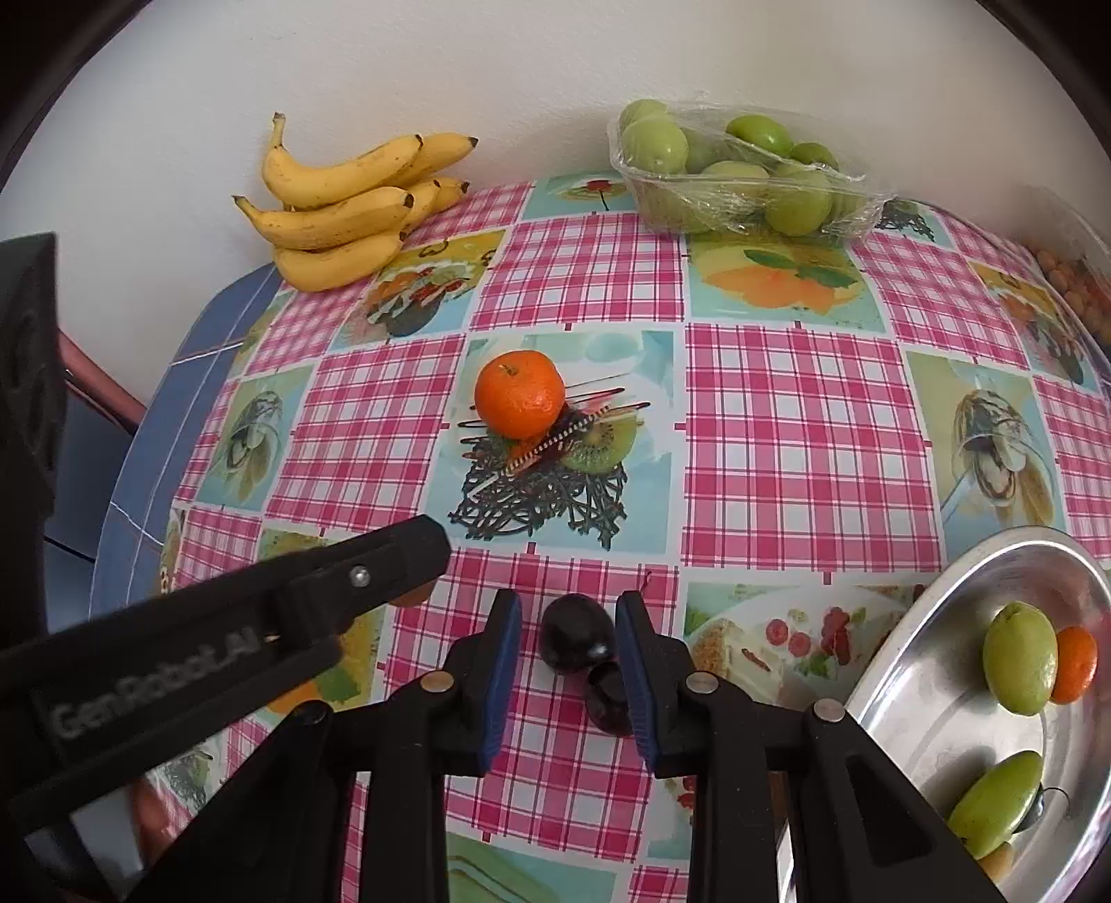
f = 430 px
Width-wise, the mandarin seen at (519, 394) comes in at 4 cm.
